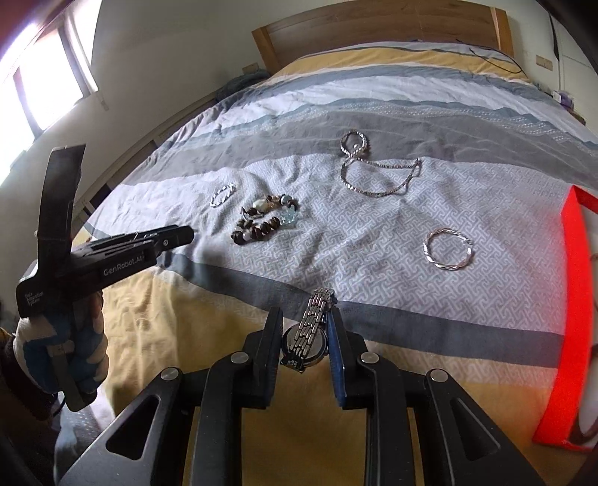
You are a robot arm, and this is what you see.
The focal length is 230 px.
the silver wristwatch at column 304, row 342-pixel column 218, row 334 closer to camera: The silver wristwatch at column 304, row 342.
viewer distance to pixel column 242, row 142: 420 mm.
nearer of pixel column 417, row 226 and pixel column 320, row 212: Pixel column 417, row 226.
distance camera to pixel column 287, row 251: 186 mm.
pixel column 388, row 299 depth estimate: 139 mm.
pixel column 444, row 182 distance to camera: 183 mm.
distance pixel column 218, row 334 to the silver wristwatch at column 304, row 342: 81 mm.
